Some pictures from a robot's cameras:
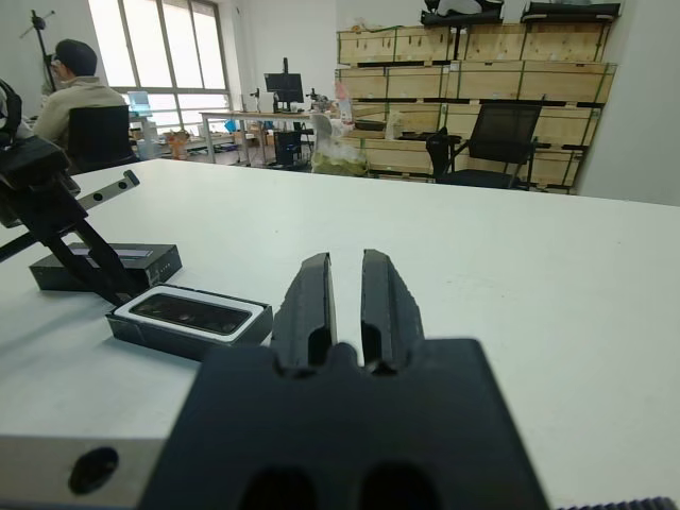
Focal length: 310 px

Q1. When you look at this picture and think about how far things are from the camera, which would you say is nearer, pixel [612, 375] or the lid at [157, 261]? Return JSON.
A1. {"result": "pixel [612, 375]"}

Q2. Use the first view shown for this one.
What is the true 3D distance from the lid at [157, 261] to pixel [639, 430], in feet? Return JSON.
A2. {"result_ft": 1.2}

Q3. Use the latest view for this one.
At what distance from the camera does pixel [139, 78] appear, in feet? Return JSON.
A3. {"result_ft": 11.6}

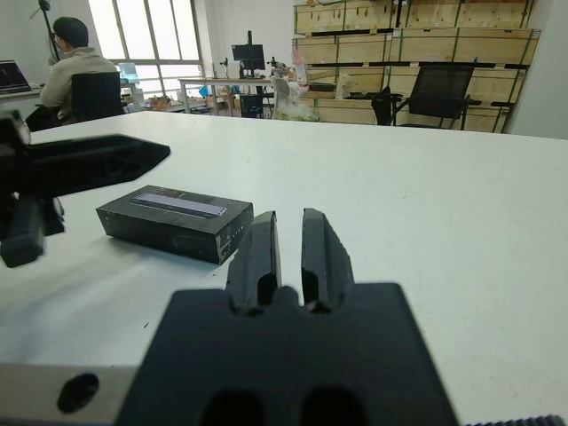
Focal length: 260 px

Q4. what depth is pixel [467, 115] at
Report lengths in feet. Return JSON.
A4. {"result_ft": 7.3}

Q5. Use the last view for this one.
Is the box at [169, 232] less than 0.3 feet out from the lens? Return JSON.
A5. {"result": false}

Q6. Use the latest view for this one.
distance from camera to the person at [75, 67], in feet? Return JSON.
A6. {"result_ft": 5.3}

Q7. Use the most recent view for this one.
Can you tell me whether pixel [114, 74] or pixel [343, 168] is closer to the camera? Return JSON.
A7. {"result": "pixel [343, 168]"}

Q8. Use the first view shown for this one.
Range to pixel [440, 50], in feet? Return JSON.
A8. {"result_ft": 7.8}

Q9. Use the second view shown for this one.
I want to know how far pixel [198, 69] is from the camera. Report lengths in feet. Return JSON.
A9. {"result_ft": 15.0}

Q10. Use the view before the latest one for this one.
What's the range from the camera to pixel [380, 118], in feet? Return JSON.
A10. {"result_ft": 8.8}

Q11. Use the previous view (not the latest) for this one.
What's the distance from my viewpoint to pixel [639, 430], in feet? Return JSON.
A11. {"result_ft": 0.5}

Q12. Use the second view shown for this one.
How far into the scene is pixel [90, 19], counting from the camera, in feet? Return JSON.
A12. {"result_ft": 9.8}

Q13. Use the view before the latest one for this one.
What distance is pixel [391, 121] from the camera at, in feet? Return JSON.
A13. {"result_ft": 8.7}

